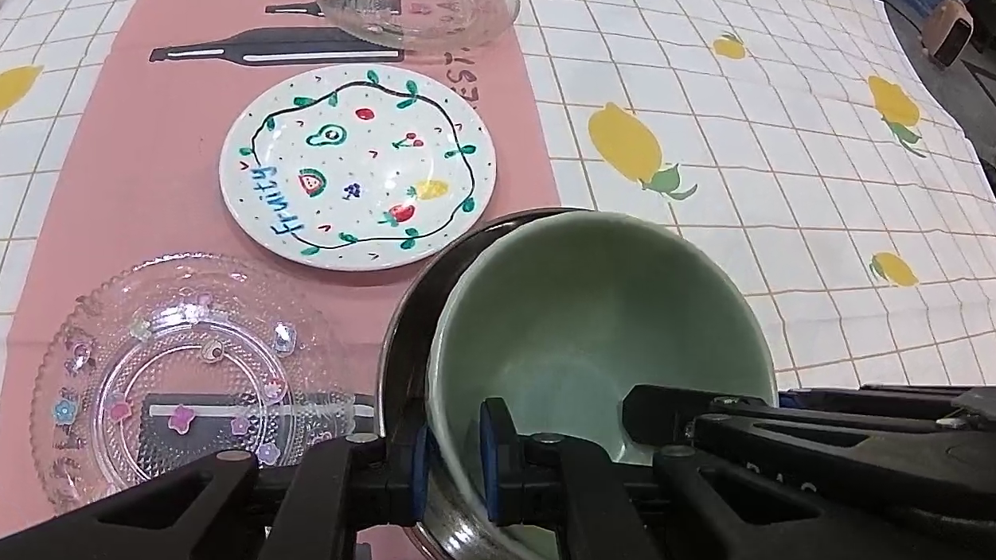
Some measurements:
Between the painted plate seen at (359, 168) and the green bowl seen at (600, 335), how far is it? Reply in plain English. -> About 18.6 cm.
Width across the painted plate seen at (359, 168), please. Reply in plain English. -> Maybe 15.2 cm.
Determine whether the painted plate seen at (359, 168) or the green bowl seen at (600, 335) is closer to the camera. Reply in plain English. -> Going with the green bowl.
